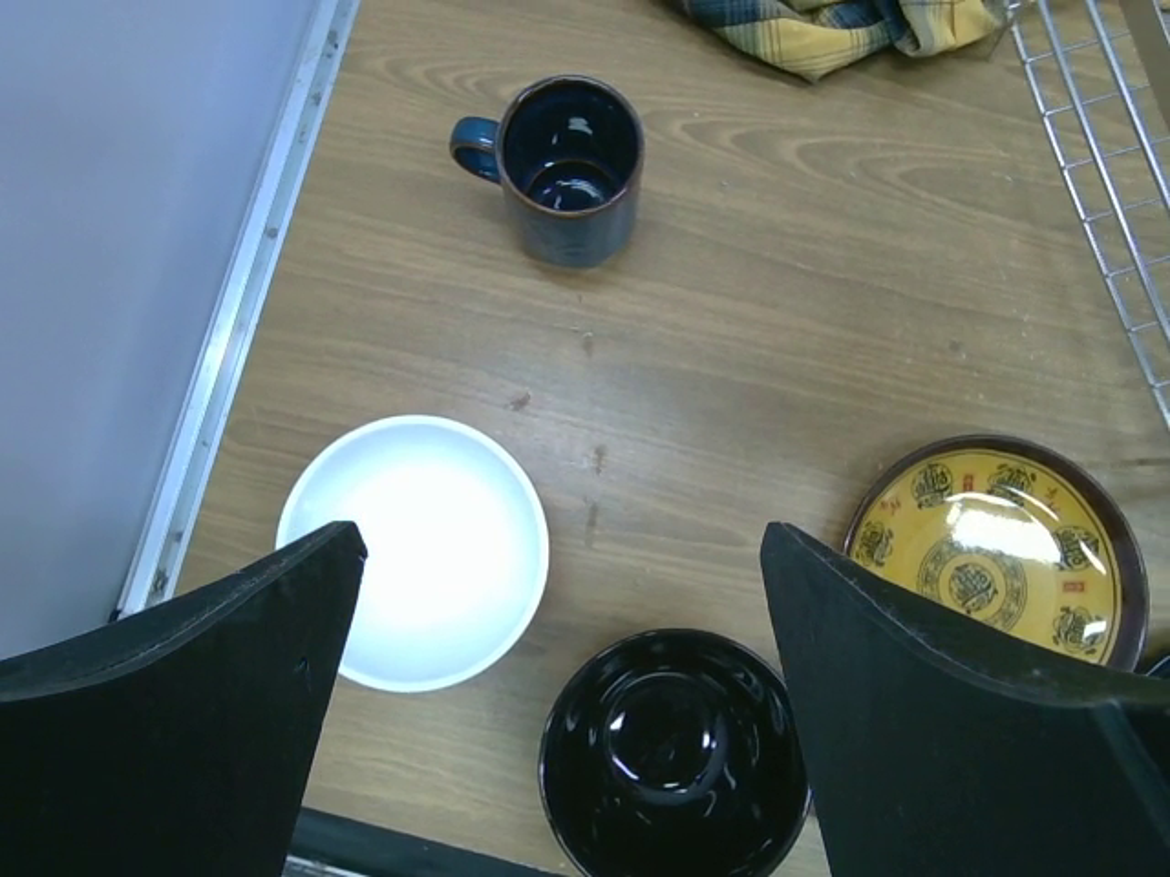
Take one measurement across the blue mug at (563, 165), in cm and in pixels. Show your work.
Real size ~ 6.9 cm
Opposite edges: (506, 211), (633, 111)
Size in pixels = sqrt((633 - 506)**2 + (211 - 111)**2) = 162 px
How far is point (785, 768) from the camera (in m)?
0.304
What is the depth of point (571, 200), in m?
0.374
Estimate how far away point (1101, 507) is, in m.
0.351
